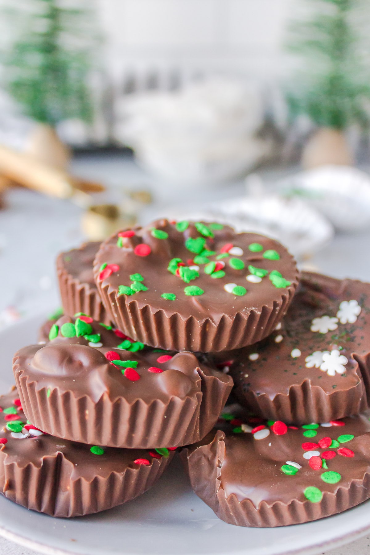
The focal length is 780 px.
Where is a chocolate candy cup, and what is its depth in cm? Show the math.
Location: (116, 389)
Opposite edges: (15, 373), (223, 406)
Size in the image = sqrt((223 - 15)^2 + (406 - 373)^2) = 211 px
Physical size ≈ 6.3 cm
Depth = focal length * physical size / size in the image = 780 * 6.3 / 211 = 23.3 cm
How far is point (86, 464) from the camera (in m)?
0.232
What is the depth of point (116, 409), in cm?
22.7
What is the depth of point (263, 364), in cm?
26.8
